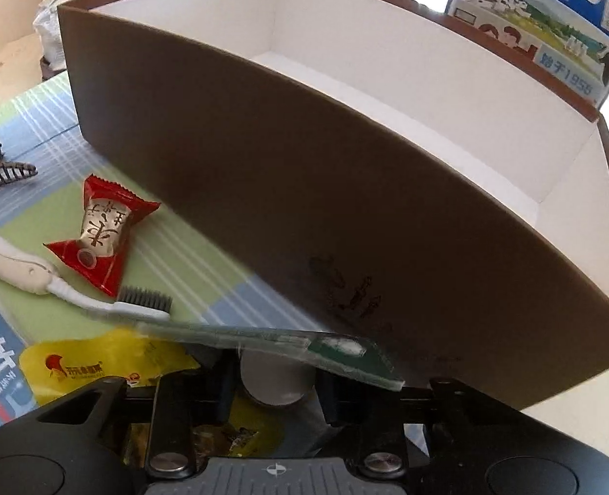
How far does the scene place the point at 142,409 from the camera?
79mm

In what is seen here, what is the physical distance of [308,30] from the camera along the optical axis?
336mm

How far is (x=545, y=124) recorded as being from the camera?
254 mm

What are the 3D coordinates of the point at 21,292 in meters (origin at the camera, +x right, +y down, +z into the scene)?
(-0.162, 0.024, 0.162)

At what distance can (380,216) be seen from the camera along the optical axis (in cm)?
12.1

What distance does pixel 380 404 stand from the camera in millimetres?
76

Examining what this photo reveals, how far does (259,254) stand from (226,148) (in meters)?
0.059

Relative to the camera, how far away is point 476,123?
0.298 m

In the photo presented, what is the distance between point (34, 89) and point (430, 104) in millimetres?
411

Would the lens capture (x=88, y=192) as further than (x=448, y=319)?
Yes

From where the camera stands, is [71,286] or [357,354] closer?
[357,354]

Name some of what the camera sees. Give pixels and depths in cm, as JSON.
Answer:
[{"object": "yellow pouch", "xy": [101, 361], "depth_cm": 14.7}, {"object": "white toothbrush", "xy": [4, 259], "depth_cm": 15.8}, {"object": "big brown box", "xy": [277, 186], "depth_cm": 14.4}, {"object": "dark green carded pack", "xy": [345, 357], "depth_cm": 9.1}, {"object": "red snack packet", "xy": [101, 235], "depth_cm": 17.2}]

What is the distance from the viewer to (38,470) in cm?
4.1

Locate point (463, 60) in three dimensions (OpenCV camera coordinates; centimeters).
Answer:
(14.2, -16.5, 26.9)

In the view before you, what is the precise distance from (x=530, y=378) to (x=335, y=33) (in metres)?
0.340

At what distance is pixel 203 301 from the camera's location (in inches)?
7.39

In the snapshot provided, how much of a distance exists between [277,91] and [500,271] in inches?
3.63

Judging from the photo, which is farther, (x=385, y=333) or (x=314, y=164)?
(x=385, y=333)
